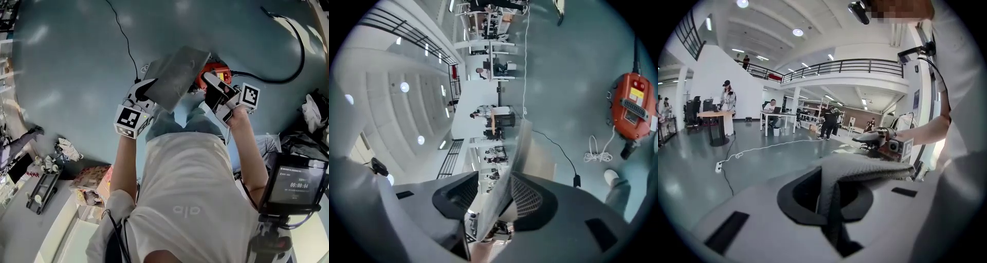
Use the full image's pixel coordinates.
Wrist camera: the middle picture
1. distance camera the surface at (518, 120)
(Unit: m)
2.124
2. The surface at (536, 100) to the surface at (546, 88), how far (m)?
0.308
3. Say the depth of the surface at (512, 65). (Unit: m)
1.712
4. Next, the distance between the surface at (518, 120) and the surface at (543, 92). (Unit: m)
1.119
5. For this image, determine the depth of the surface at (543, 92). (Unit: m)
1.049
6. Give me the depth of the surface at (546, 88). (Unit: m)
0.947
